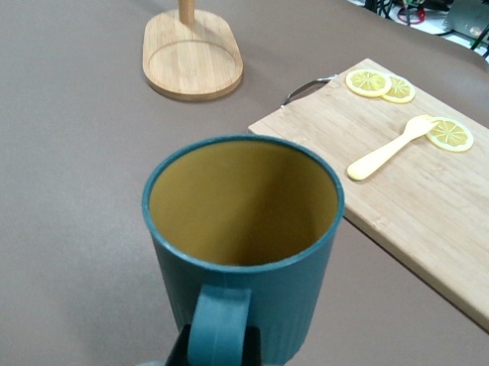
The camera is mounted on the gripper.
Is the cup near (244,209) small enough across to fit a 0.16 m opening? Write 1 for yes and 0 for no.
1
